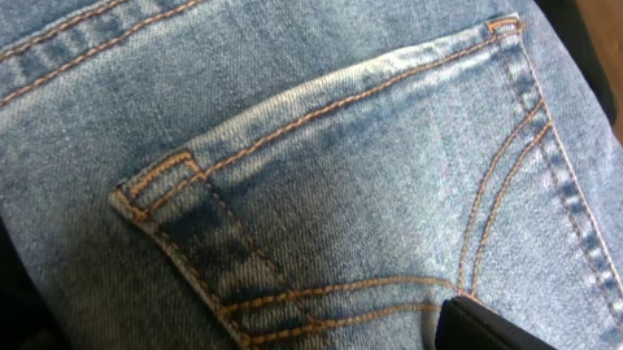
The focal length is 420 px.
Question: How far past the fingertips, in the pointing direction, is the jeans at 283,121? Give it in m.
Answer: I'd say 0.02 metres.

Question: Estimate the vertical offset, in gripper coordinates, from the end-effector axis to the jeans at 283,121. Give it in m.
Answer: Go 0.04 metres up.

